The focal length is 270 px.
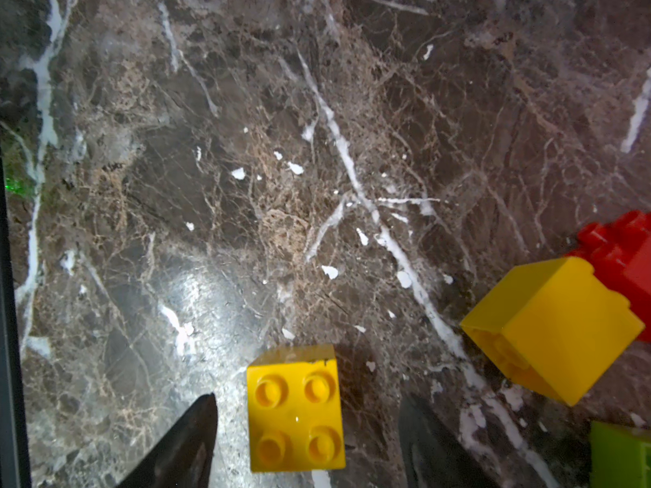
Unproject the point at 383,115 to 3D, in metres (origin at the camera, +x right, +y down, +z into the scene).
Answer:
(0.030, -0.064, 0.151)

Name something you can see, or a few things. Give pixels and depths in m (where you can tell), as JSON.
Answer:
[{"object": "square yellow brick", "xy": [295, 408], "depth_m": 0.090}, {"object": "green brick", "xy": [645, 456]}, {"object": "counter", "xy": [256, 169], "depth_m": 0.145}]

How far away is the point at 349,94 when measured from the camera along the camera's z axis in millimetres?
153

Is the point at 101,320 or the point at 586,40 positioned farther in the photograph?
the point at 586,40

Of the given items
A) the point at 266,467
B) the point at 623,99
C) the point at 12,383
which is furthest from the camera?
the point at 623,99

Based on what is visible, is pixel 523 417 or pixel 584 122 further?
pixel 584 122

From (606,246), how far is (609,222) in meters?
0.036

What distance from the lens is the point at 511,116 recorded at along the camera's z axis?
0.498 feet

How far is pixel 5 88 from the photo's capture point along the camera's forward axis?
0.500 ft

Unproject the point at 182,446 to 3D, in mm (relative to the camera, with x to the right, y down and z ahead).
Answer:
(-37, 48, 66)

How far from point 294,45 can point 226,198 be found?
9.2cm

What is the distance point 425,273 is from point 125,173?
0.167 meters

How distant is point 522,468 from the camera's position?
123 mm

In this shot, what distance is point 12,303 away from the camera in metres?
0.131

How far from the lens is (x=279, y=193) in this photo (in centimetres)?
14.3

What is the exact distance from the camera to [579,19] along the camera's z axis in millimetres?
162

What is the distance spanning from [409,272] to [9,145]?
234 millimetres

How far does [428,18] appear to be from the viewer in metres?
0.162
